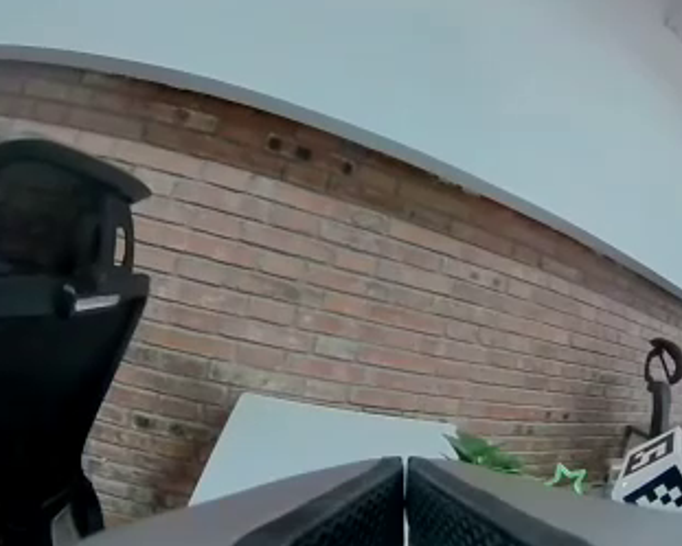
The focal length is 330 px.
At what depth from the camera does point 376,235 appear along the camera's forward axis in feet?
2.86

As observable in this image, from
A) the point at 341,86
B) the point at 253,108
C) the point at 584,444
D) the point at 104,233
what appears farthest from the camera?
the point at 584,444

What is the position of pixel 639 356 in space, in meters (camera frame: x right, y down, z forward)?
(1.336, 0.372, 1.102)

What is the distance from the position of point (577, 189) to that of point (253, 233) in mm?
945

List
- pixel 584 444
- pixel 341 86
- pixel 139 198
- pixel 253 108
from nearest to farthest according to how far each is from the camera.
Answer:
1. pixel 139 198
2. pixel 341 86
3. pixel 253 108
4. pixel 584 444

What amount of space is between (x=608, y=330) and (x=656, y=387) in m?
0.37

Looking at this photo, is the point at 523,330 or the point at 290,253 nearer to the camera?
the point at 290,253

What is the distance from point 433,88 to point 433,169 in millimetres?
206

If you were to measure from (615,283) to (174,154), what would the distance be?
1.57 meters

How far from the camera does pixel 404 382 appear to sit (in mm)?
896

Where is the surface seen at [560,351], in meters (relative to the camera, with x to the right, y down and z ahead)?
(0.780, 0.283, 1.003)

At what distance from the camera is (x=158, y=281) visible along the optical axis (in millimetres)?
780

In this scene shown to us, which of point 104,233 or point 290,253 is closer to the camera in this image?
point 104,233

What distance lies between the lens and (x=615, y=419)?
1.08 m

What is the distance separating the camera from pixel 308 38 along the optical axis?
694 millimetres

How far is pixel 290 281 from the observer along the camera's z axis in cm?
83.6

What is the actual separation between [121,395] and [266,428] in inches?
16.47

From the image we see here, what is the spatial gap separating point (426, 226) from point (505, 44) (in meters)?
0.60

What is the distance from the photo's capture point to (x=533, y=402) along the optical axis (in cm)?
98.6

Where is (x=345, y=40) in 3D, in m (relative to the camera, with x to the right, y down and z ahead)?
(-0.006, -0.553, 0.709)

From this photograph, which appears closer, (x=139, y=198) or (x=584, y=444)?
(x=139, y=198)

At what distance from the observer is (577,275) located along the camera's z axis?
1.01 meters

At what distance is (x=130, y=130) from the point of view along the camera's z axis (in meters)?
0.76
